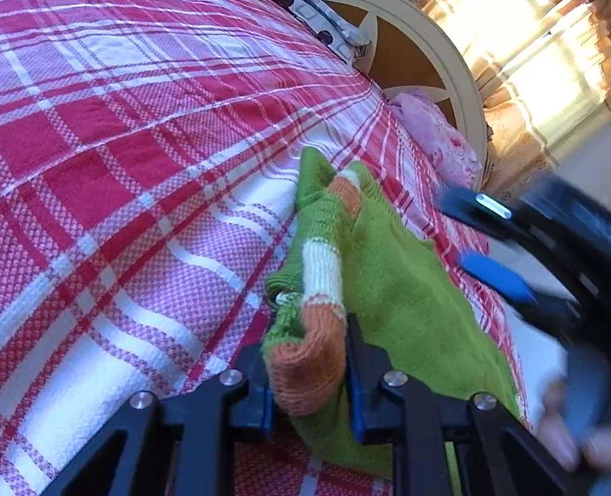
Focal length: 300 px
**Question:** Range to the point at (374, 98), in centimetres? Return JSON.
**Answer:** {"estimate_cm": 104.3}

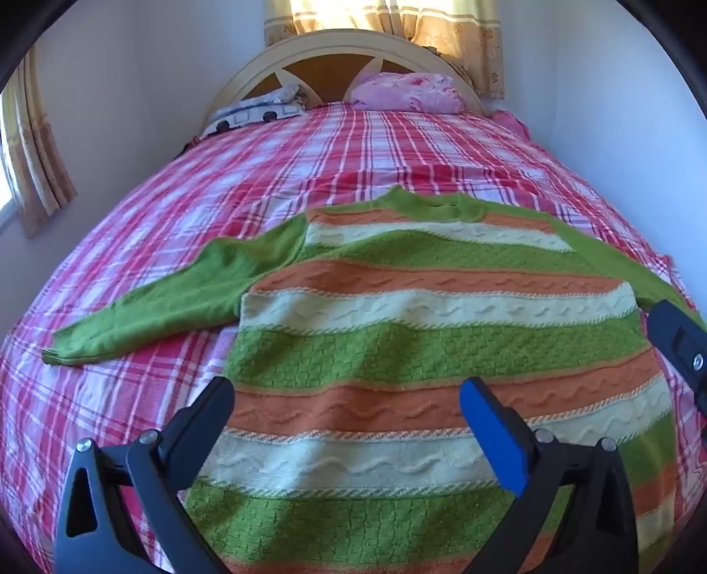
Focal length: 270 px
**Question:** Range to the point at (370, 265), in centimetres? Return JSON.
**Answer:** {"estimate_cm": 25.0}

